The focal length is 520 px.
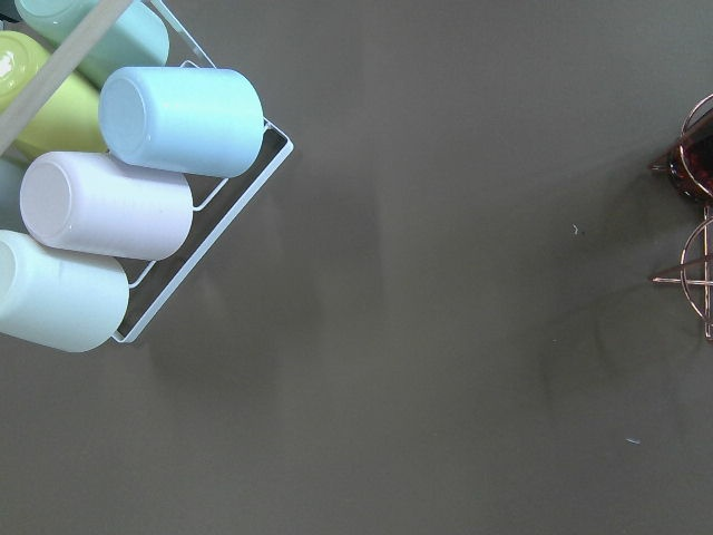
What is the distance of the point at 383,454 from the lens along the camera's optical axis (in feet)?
1.346

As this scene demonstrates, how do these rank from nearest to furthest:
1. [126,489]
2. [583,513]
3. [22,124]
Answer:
[22,124] < [583,513] < [126,489]

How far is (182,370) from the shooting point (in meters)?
0.444

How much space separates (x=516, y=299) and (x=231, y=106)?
25.7 cm

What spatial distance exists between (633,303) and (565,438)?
116mm

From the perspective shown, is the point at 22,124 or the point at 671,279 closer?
the point at 22,124

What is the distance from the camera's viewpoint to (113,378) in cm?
45.2

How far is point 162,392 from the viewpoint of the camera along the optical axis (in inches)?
17.49

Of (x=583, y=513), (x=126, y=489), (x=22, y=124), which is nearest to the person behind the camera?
(x=22, y=124)

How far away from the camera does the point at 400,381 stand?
416 mm

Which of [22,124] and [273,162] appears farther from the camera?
[273,162]

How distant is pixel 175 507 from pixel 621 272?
1.334 ft

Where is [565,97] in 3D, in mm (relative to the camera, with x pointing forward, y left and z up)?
(429, -173, 144)

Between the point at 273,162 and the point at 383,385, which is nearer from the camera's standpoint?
the point at 383,385

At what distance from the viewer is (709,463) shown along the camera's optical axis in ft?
1.232

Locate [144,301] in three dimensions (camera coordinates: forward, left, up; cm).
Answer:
(45.6, 18.7, -2.7)

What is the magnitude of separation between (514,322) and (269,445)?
222mm

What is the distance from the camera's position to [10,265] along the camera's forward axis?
0.979 ft

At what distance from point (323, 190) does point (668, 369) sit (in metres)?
0.307

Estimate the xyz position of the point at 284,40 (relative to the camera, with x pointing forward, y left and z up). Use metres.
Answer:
(0.475, 0.066, 0.211)

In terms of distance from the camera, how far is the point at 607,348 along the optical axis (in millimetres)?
397

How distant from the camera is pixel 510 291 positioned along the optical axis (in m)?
0.414

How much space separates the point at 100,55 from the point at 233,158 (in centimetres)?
12.0
